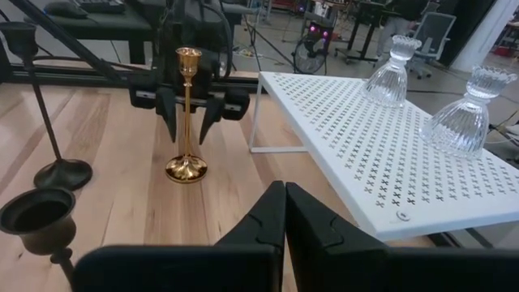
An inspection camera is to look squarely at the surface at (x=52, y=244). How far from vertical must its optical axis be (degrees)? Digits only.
77
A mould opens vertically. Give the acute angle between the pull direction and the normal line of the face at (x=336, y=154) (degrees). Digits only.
1
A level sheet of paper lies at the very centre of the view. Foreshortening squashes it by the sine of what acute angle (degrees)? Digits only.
34
